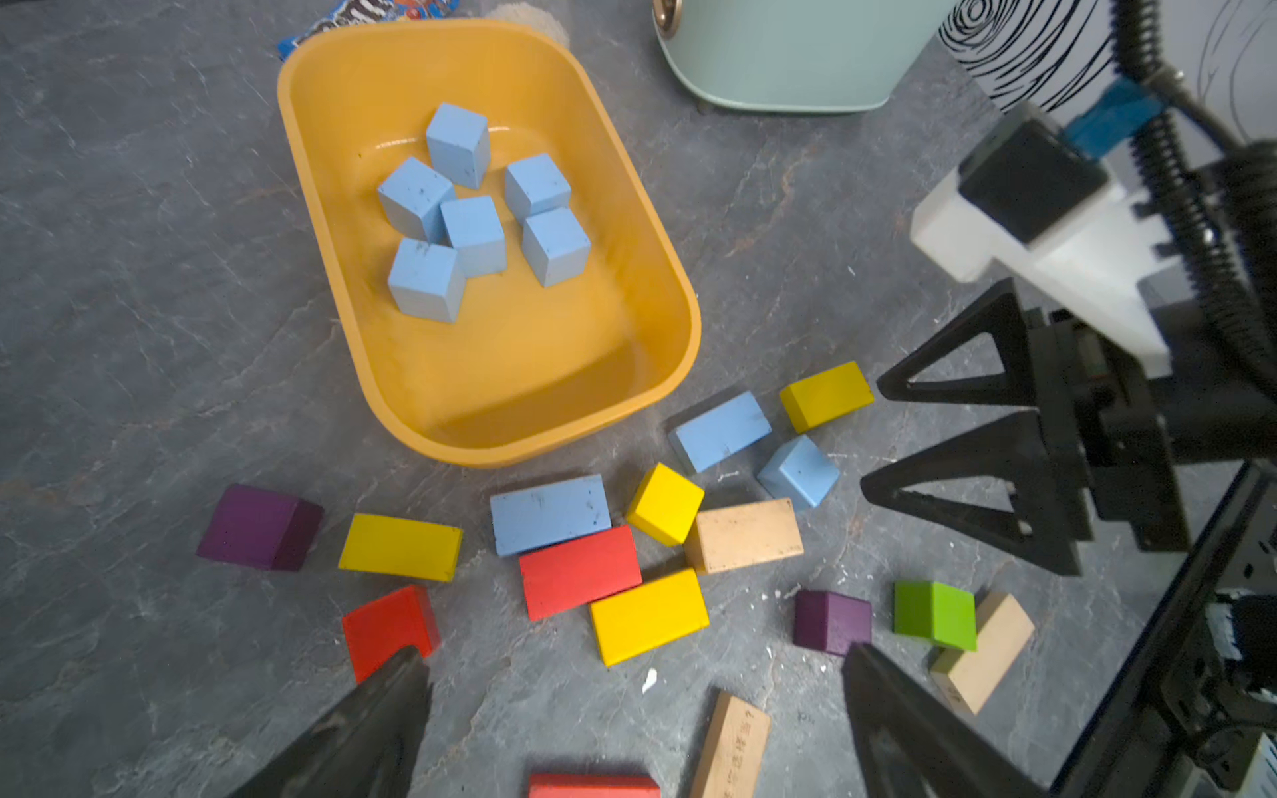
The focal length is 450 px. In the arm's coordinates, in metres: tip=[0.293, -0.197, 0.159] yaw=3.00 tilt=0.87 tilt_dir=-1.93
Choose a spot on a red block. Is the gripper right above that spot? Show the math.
Red block: at (582, 569)
Where the gripper would land: (561, 615)
Error right in the image ~ 0.008 m
Error up in the image ~ 0.020 m
Image right, in the arm's axes = (cos(yaw), sin(yaw)) = (cos(3.00), sin(3.00)) = (-0.990, 0.141)
Image up, in the arm's axes = (-sin(yaw), cos(yaw)) = (-0.141, -0.990)
Move = error right * image right + error up * image up = 0.008 * (-0.990, 0.141) + 0.020 * (-0.141, -0.990) = (-0.011, -0.019) m
Goal = tip + move = (0.293, -0.197) + (-0.011, -0.019) = (0.282, -0.216) m
Length of the move = sqrt((-0.011)**2 + (-0.019)**2) = 0.022 m
Lined up (within 0.02 m)? 0.022 >= 0.02, so no
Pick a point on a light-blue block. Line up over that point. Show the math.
Light-blue block: at (543, 517)
Where the gripper would land: (561, 615)
Error right in the image ~ -0.014 m
Error up in the image ~ 0.044 m
Image right, in the arm's axes = (cos(yaw), sin(yaw)) = (cos(3.00), sin(3.00)) = (-0.990, 0.141)
Image up, in the arm's axes = (-sin(yaw), cos(yaw)) = (-0.141, -0.990)
Move = error right * image right + error up * image up = -0.014 * (-0.990, 0.141) + 0.044 * (-0.141, -0.990) = (0.008, -0.046) m
Goal = tip + move = (0.293, -0.197) + (0.008, -0.046) = (0.301, -0.243) m
Length of the move = sqrt(0.008**2 + (-0.046)**2) = 0.047 m
Lined up before the move (within 0.02 m)? 0.047 >= 0.02, so no
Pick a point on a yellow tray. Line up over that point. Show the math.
Yellow tray: at (485, 389)
Where the gripper would land: (561, 615)
Error right in the image ~ -0.051 m
Error up in the image ~ 0.113 m
Image right, in the arm's axes = (cos(yaw), sin(yaw)) = (cos(3.00), sin(3.00)) = (-0.990, 0.141)
Image up, in the arm's axes = (-sin(yaw), cos(yaw)) = (-0.141, -0.990)
Move = error right * image right + error up * image up = -0.051 * (-0.990, 0.141) + 0.113 * (-0.141, -0.990) = (0.035, -0.119) m
Goal = tip + move = (0.293, -0.197) + (0.035, -0.119) = (0.328, -0.316) m
Length of the move = sqrt(0.035**2 + (-0.119)**2) = 0.124 m
Lined up before the move (within 0.02 m)? 0.124 >= 0.02, so no
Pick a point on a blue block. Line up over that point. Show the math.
Blue block: at (733, 425)
Where the gripper would land: (561, 615)
Error right in the image ~ 0.099 m
Error up in the image ~ 0.100 m
Image right, in the arm's axes = (cos(yaw), sin(yaw)) = (cos(3.00), sin(3.00)) = (-0.990, 0.141)
Image up, in the arm's axes = (-sin(yaw), cos(yaw)) = (-0.141, -0.990)
Move = error right * image right + error up * image up = 0.099 * (-0.990, 0.141) + 0.100 * (-0.141, -0.990) = (-0.112, -0.085) m
Goal = tip + move = (0.293, -0.197) + (-0.112, -0.085) = (0.181, -0.282) m
Length of the move = sqrt((-0.112)**2 + (-0.085)**2) = 0.141 m
Lined up before the move (within 0.02 m)? 0.141 >= 0.02, so no
